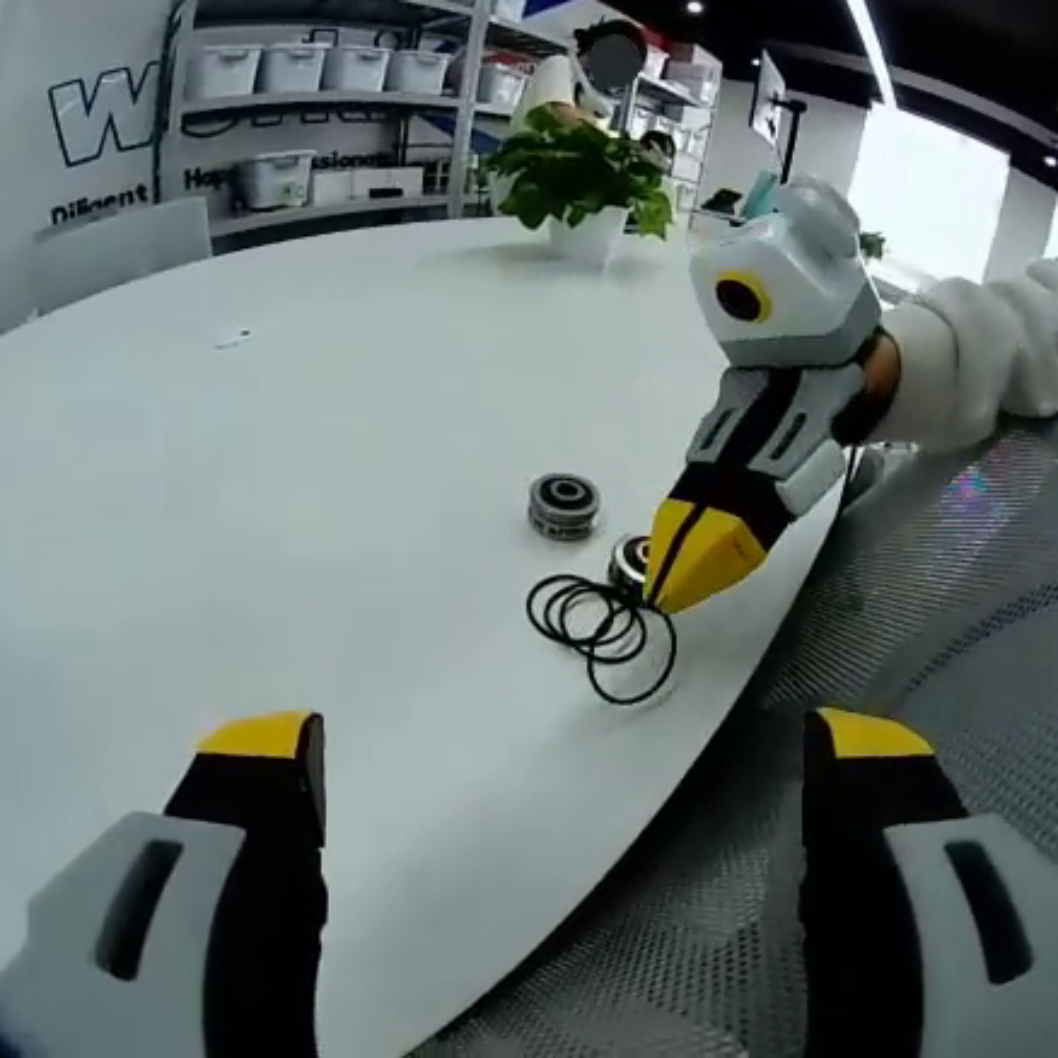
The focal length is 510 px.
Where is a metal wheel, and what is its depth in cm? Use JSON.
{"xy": [564, 506], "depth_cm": 29.0}
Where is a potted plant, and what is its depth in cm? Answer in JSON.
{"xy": [583, 175], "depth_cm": 78.9}
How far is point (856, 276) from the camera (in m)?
0.191
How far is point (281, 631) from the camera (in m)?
0.208
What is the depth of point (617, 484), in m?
0.349
